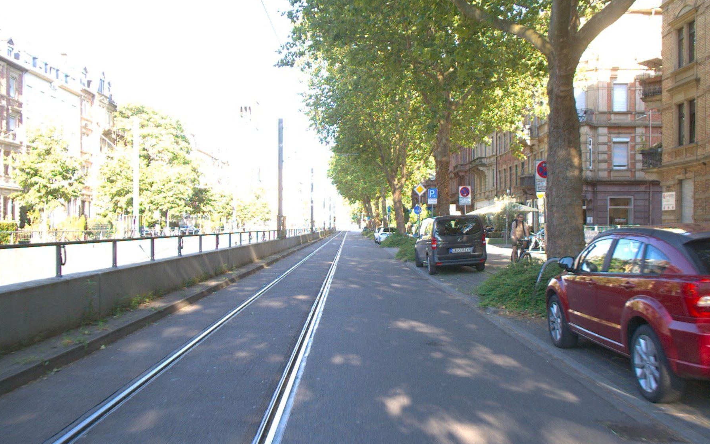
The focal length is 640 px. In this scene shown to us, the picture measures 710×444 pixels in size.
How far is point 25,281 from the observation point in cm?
2256

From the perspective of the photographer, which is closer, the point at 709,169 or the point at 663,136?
the point at 709,169

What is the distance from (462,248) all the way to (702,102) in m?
16.1

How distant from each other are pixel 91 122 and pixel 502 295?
7299 centimetres

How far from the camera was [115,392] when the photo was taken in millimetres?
6706

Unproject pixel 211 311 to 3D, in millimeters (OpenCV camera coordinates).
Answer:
(-2956, 1745, 13154)

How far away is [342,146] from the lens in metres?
46.9

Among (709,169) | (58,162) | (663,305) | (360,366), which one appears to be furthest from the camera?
(58,162)

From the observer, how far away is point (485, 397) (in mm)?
6398

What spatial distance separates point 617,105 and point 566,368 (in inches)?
1714

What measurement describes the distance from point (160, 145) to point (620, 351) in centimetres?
7765

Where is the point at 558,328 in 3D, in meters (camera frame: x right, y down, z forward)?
(2.77, 1.39, 8.73)

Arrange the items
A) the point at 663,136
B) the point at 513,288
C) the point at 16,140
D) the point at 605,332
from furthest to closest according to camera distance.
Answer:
the point at 16,140, the point at 663,136, the point at 513,288, the point at 605,332

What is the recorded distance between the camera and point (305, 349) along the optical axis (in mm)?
8840

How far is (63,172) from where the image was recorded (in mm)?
43519

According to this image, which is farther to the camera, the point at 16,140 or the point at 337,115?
the point at 16,140

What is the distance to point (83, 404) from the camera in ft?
20.6

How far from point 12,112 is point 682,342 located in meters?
63.1

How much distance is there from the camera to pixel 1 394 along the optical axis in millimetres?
6146

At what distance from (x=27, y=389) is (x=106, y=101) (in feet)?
261

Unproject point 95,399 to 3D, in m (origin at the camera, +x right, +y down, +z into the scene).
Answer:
(-2.60, 1.70, 6.40)

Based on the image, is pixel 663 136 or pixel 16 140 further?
pixel 16 140

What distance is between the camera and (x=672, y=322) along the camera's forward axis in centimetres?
562
